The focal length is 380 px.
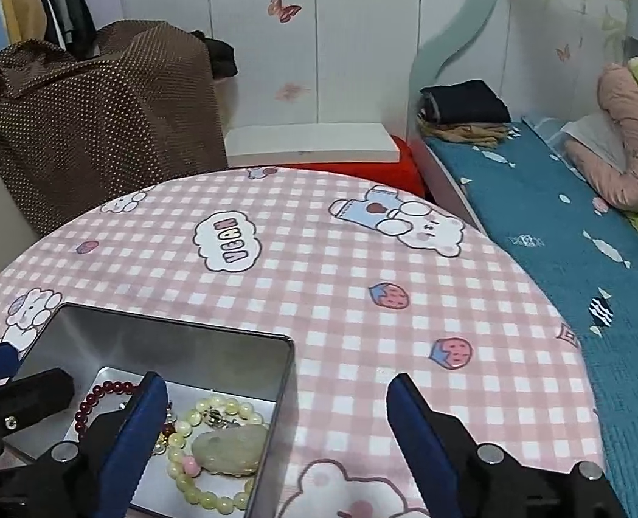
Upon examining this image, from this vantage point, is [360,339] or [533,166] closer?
[360,339]

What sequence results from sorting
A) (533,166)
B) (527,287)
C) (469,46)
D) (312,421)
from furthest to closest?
(469,46) > (533,166) > (527,287) > (312,421)

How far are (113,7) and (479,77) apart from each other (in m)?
1.47

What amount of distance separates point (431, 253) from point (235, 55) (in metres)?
1.31

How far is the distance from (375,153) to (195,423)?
1199 millimetres

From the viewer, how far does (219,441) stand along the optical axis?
0.18 metres

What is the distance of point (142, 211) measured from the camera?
38.7 cm

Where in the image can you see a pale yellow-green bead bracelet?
[208, 498]

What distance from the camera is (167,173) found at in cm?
79.7

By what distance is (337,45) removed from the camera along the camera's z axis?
1.29 m

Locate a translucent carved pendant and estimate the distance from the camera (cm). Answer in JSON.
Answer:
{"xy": [229, 453], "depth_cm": 17.2}

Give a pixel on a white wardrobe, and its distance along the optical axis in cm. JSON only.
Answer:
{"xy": [275, 9], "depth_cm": 118.0}

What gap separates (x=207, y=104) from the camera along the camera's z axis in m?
1.02

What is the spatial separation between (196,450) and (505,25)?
169.8 centimetres

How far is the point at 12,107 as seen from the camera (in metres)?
0.63

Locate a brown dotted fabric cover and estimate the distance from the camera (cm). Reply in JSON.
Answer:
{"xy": [104, 118], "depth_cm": 65.8}

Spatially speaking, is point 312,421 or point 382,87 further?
point 382,87

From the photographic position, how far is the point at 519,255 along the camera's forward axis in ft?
2.55

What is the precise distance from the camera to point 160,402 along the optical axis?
10.0cm

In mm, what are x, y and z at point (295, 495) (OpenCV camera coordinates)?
(-9, 124, 169)

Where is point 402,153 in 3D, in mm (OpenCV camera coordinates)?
(329, -407, 1391)
